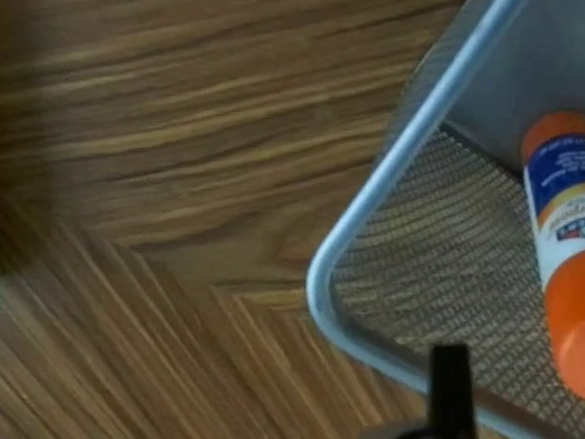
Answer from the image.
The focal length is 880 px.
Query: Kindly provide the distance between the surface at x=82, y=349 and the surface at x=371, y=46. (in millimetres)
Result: 156 millimeters
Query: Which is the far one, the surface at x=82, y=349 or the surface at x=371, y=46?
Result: the surface at x=82, y=349
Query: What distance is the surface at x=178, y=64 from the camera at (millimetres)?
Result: 272 millimeters
